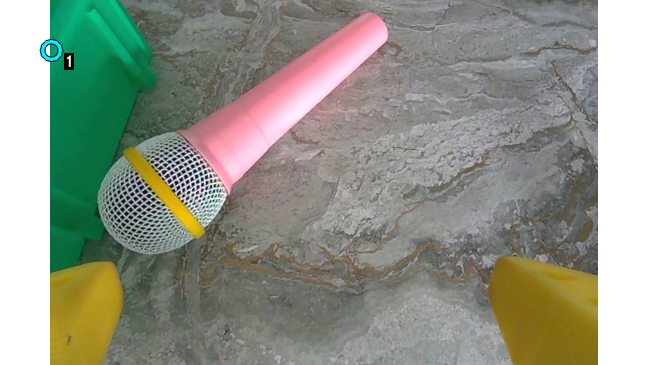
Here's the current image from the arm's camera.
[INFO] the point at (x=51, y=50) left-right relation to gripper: left
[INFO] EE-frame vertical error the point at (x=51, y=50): 4.0cm up
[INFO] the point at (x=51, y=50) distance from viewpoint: 14.8cm
